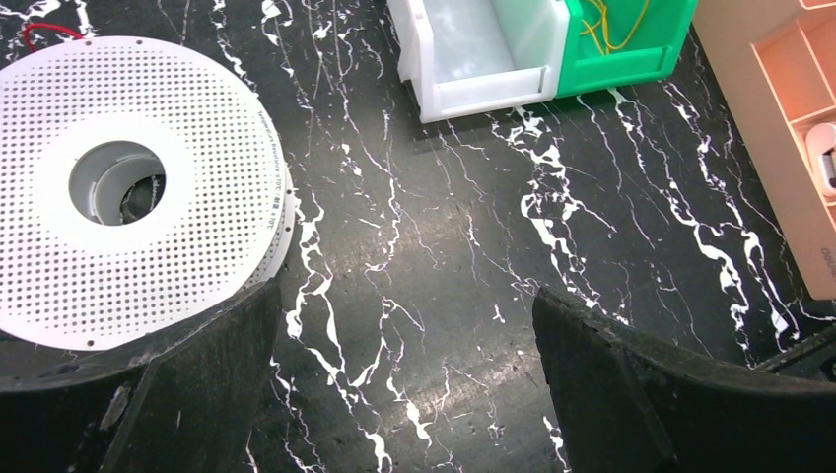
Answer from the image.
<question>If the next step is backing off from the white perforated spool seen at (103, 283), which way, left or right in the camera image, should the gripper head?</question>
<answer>right</answer>
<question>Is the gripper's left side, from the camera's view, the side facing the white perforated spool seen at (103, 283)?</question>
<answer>yes</answer>
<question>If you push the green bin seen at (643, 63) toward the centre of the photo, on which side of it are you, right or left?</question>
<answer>right</answer>
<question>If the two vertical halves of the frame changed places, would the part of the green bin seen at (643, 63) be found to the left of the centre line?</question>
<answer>yes</answer>
